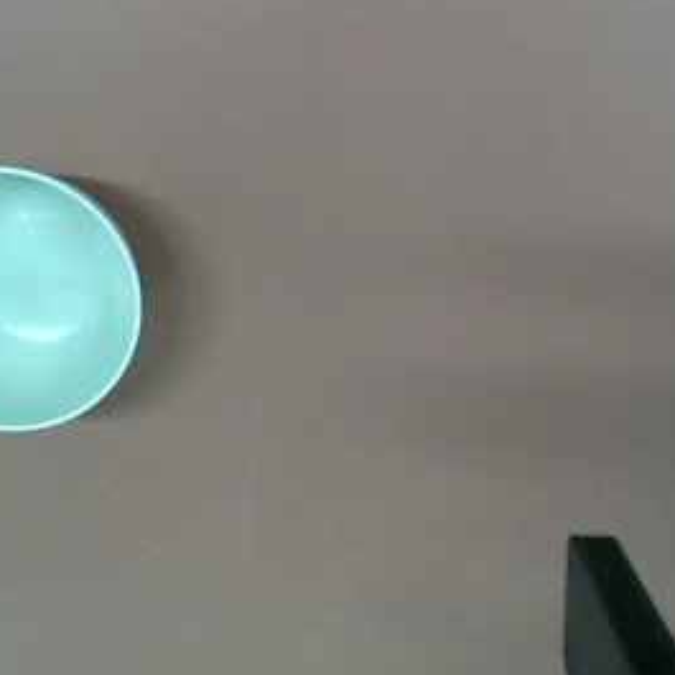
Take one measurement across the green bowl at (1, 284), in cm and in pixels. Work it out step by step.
Real size ≈ 13.1 cm
Edges: (3, 169), (3, 429)
Size in pixels = 429 − 169 = 260 px
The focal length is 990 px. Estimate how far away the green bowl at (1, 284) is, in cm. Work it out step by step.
Depth = focal length × real size / size in pixels = 990 × 13.1 / 260 = 49.9 cm
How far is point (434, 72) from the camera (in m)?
0.512
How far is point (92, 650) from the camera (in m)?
0.577
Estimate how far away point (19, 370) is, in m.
0.519
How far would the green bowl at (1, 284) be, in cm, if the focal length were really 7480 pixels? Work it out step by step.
Depth = focal length × real size / size in pixels = 7480 × 13.1 / 260 = 376.9 cm
